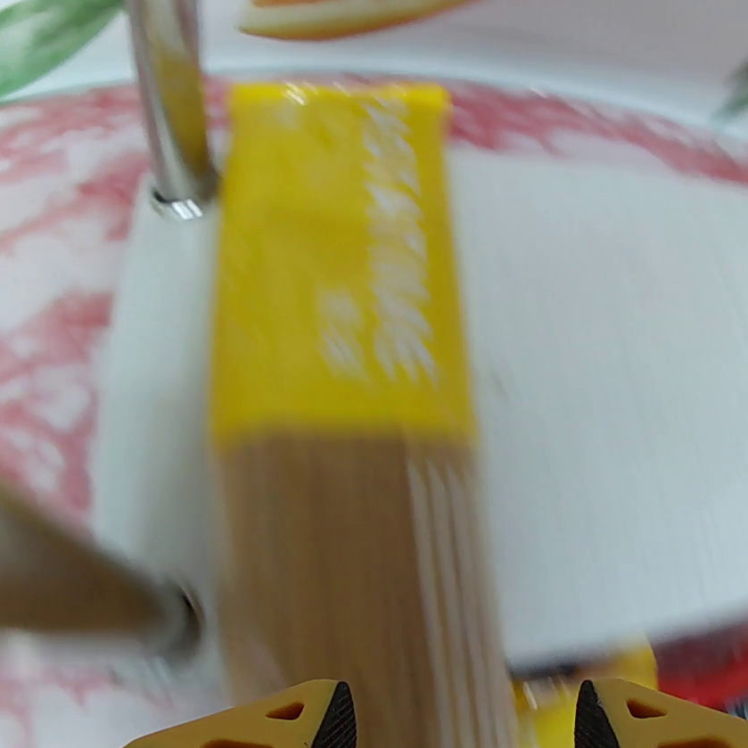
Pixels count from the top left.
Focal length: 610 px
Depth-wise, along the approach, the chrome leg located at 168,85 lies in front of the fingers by 122 mm.
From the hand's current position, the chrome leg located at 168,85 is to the left.
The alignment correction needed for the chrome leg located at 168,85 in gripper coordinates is 82 mm left and 105 mm up.
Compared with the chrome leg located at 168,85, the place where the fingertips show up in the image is lower.
